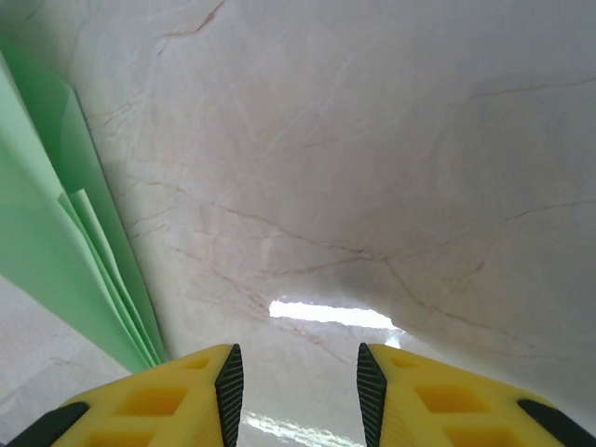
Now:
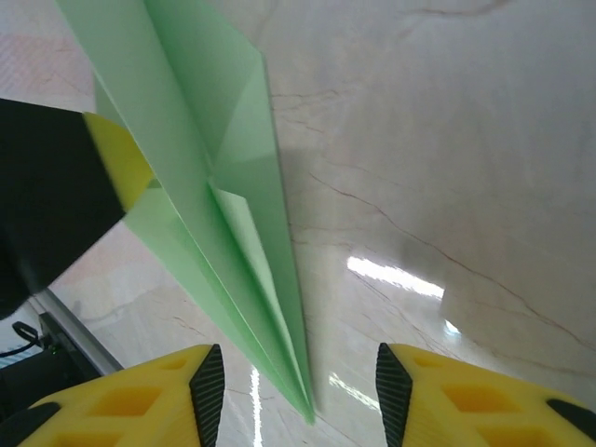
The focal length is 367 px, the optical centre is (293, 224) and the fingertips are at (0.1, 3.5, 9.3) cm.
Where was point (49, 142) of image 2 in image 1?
out of view
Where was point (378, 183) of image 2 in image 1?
[173, 168]
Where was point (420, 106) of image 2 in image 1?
[183, 102]
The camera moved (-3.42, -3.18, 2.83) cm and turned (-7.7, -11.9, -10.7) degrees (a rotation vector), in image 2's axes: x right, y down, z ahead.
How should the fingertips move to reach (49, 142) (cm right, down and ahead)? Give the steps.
Match in image 1: out of view, so can't triangulate
Depth ≈ 11.0 cm
Right of the camera = (x - centre x) × depth / focal length = (49 - 293) × 11.0 / 367 = -7.3 cm
Down from the camera = (y - centre y) × depth / focal length = (142 - 224) × 11.0 / 367 = -2.5 cm
From the fingertips = (right, down, depth) - fingertips = (-7.3, -2.5, 11.0) - (0.1, 3.5, 9.3) = (-7.4, -6.0, 1.7) cm
If I closed now, would that point be between the fingertips? no
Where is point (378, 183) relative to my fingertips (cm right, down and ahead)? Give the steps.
Match in image 1: (173, 168)
Lens distortion: small
Without the rotation = (173, 168) rotated by (7.7, 11.9, 10.7) degrees = (267, 105)
Parallax in x = 267 - 378 = -111 px
Pixels from centre = 267 - 293 = -26 px
Depth = (focal length × move right - pixels from centre × move ahead) / parallax = (367 × (-3.42) - (-26) × 2.83) / (-111) = (-1255.14 - (-73.58)) / (-111) = -1181.56 / (-111) = 10.6 cm
Right of the camera = (x - centre x) × depth / focal length = (378 - 293) × 10.6 / 367 = 2.5 cm
Down from the camera = (y - centre y) × depth / focal length = (183 - 224) × 10.6 / 367 = -1.2 cm
From the fingertips = (right, down, depth) - fingertips = (2.5, -1.2, 10.6) - (0.1, 3.5, 9.3) = (2.4, -4.7, 1.3) cm
If I closed now, would that point be between the fingertips? no
